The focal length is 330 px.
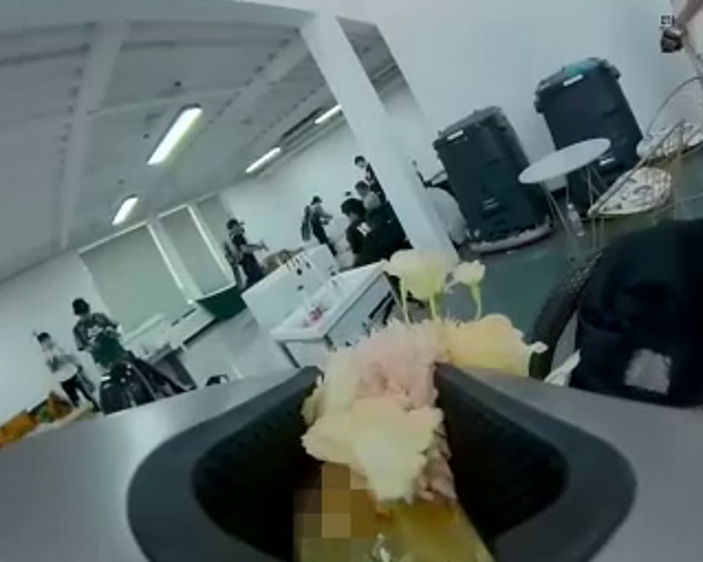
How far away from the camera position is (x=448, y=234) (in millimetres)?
2965

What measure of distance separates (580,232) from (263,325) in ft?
13.792

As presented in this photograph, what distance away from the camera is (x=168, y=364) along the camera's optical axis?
11.520 ft

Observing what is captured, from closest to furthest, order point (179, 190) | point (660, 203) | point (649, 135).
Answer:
1. point (660, 203)
2. point (649, 135)
3. point (179, 190)

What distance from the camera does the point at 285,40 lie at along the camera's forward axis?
271.9cm

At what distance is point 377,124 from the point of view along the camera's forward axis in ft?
7.736

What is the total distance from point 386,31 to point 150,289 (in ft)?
18.098

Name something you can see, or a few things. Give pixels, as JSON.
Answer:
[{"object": "flowers", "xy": [388, 406]}]

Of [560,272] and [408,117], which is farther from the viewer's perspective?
[408,117]

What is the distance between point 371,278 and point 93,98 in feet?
7.737

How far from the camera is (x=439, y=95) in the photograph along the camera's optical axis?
2.746 meters

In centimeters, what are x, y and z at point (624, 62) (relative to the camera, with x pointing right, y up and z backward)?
(217.8, 162.6, -175.2)

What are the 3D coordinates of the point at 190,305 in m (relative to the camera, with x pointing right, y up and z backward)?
(-2.887, -0.508, -5.846)

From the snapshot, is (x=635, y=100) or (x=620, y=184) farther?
(x=635, y=100)

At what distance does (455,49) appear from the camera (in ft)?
7.991

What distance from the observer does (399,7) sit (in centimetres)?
246.4

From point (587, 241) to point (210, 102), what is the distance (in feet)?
12.615

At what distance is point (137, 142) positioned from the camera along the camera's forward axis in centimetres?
321.4
